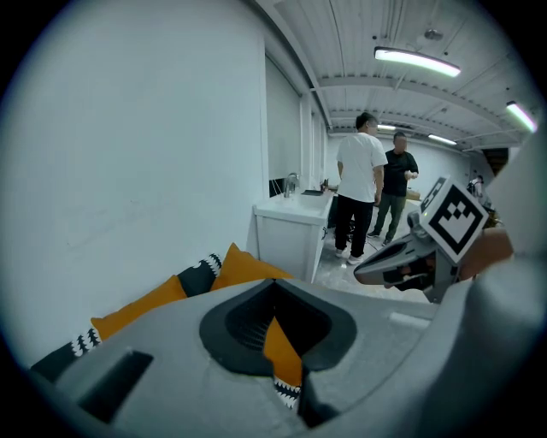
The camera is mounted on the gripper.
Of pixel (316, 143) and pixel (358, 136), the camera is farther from pixel (316, 143).
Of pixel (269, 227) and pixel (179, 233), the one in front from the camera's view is pixel (179, 233).
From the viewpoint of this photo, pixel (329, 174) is 457 cm away.
